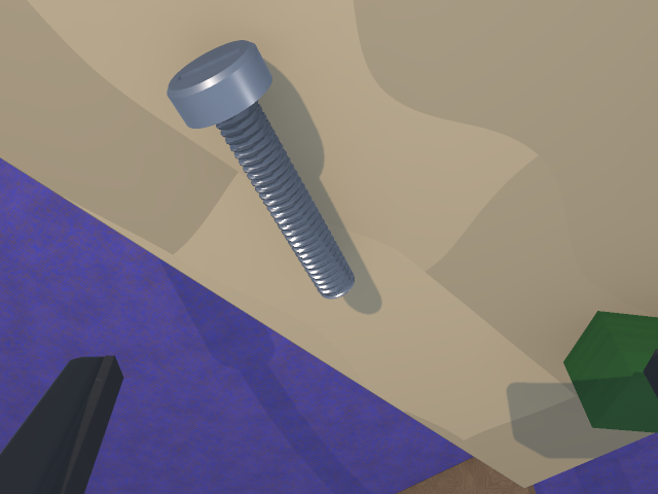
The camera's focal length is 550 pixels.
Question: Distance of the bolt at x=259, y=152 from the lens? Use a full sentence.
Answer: The bolt at x=259, y=152 appears at a camera distance of 13.1 centimetres.

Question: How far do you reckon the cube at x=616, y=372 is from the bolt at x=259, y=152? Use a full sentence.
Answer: The vector from the cube at x=616, y=372 to the bolt at x=259, y=152 has a length of 13.5 centimetres.

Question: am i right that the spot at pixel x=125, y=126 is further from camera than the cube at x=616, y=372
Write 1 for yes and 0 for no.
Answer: 0

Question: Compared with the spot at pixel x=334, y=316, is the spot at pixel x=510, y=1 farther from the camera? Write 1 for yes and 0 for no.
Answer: 0

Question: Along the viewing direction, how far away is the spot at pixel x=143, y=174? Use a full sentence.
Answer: By my estimate, the spot at pixel x=143, y=174 is 15.3 centimetres from the camera.

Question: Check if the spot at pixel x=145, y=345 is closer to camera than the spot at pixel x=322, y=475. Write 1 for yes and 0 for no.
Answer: 1

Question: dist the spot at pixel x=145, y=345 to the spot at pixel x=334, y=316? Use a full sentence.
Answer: Going straight from the spot at pixel x=145, y=345 to the spot at pixel x=334, y=316 covers 119.2 centimetres.

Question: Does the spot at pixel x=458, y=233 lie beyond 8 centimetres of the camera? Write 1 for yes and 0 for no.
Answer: 1

